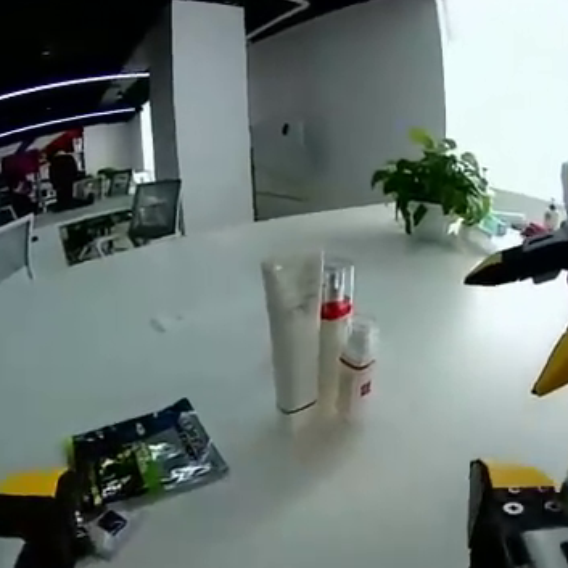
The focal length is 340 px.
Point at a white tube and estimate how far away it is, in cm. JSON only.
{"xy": [290, 279], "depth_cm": 27.0}
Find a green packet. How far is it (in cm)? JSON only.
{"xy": [152, 456], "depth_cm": 30.7}
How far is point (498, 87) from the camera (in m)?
1.605
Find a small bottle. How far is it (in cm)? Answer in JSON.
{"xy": [362, 343], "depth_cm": 30.1}
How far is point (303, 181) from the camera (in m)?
3.430
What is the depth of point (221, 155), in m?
2.843
